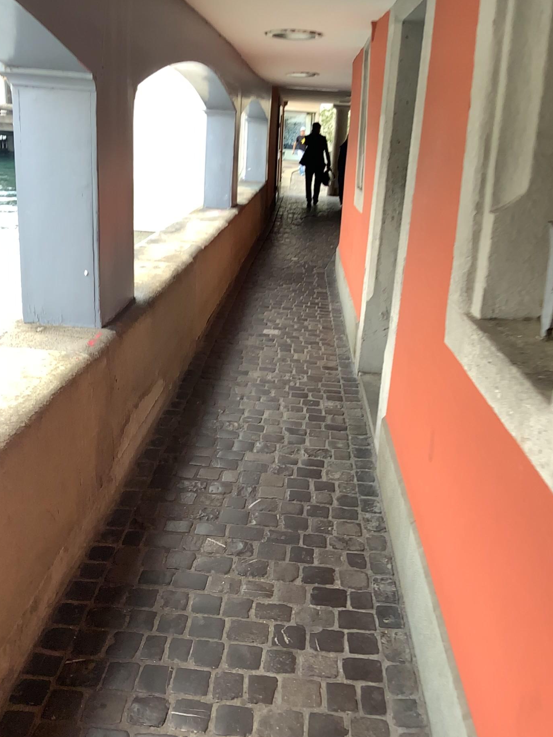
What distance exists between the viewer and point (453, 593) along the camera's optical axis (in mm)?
1513

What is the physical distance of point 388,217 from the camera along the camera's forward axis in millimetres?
3526

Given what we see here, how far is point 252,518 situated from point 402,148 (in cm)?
202

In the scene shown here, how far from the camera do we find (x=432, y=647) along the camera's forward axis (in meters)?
1.60

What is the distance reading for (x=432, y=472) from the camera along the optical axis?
1824mm

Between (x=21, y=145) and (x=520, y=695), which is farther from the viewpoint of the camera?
(x=21, y=145)

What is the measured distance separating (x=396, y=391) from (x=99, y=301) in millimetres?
1144

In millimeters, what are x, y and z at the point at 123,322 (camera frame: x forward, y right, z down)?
(2490, -596, -179)

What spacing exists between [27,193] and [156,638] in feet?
4.99

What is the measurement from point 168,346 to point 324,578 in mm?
1564

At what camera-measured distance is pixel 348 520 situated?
7.97 feet

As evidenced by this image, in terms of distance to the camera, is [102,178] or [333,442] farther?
[333,442]

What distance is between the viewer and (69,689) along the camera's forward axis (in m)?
1.65

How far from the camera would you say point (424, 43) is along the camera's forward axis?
217 centimetres

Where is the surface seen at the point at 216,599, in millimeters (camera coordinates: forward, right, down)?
(1994, -186, 716)

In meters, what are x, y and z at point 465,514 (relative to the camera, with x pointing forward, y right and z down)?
(1.48, 0.44, 0.34)

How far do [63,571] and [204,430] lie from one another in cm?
116

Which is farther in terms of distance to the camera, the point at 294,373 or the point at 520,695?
the point at 294,373

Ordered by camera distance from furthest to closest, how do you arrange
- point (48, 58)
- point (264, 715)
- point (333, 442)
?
point (333, 442) → point (48, 58) → point (264, 715)

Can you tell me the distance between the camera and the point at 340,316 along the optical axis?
15.9 feet

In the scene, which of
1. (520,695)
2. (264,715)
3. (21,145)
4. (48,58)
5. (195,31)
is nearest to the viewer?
(520,695)

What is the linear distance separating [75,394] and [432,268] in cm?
117

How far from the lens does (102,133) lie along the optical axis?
219cm
